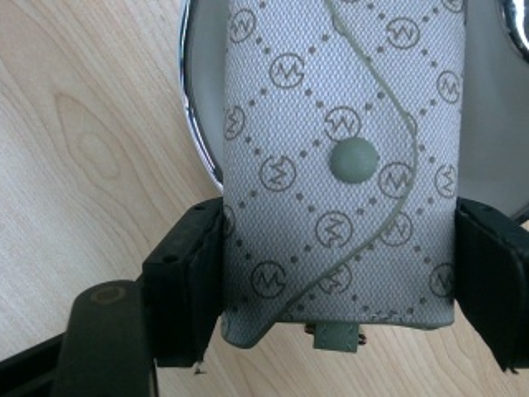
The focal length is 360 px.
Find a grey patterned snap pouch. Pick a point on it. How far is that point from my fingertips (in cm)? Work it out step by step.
Where the fingertips would meet: at (335, 219), depth ≈ 11.2 cm
Grey patterned snap pouch: at (341, 166), depth ≈ 7.2 cm
Ahead = object depth - fingertip depth = 7.2 - 11.2 = -4.0 cm
Right of the fingertips ≈ -0.2 cm
Down from the fingertips ≈ -1.3 cm
Straight-line distance = √(ahead² + right² + down²) = √((-4.0)² + (-0.2)² + (-1.3)²) = 4.2 cm
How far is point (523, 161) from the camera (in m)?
0.122
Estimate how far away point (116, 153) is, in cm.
17.5
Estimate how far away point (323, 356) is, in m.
0.224
